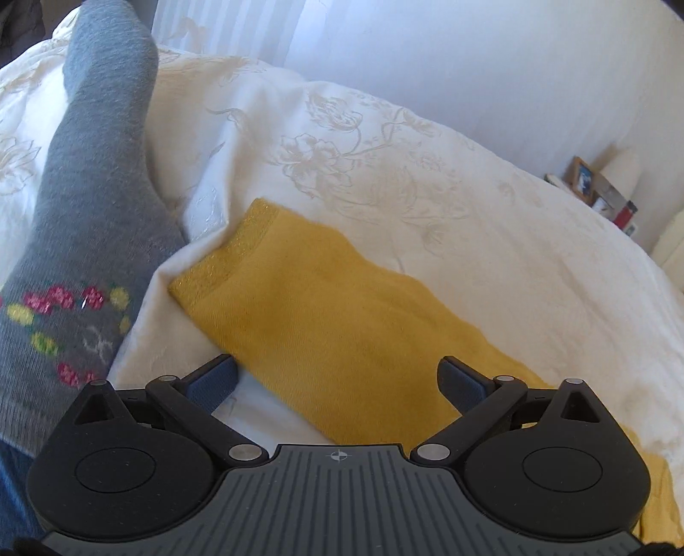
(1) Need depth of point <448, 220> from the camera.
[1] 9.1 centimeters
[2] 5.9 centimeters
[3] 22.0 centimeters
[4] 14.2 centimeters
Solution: 3
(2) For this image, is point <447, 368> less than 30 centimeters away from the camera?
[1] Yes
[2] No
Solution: 1
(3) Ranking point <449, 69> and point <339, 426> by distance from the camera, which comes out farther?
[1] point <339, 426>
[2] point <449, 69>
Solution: 2
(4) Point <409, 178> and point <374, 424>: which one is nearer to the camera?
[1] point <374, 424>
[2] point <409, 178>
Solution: 1
